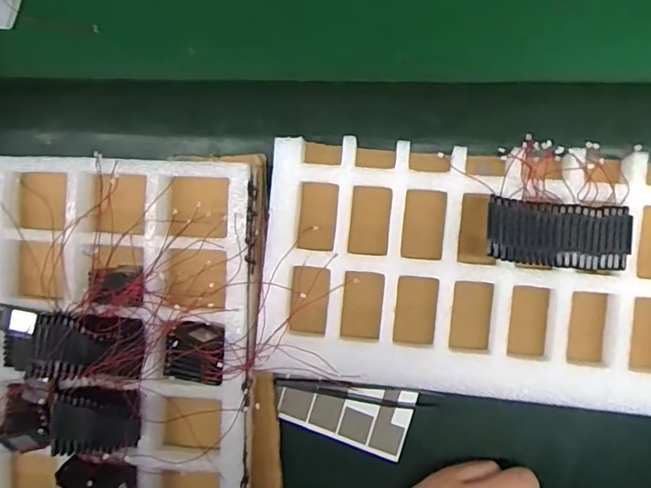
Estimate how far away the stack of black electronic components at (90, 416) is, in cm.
33.4
